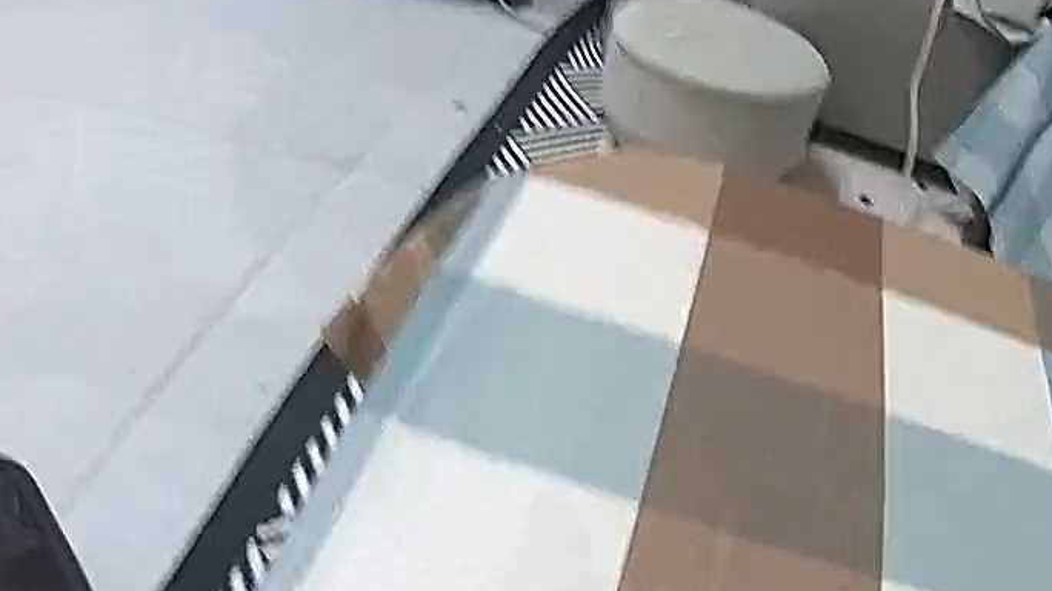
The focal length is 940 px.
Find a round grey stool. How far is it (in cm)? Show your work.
Pixel: (700, 77)
Edge pixels: (608, 53), (819, 106)
Span in the image = sqrt((819 - 608)^2 + (106 - 53)^2) = 218 px
Real span ≈ 29.4 cm
Depth = focal length * real span / span in the image = 940 * 29.4 / 218 = 126.8 cm
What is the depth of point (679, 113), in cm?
116.5
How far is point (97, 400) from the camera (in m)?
0.877
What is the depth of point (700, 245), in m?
0.339
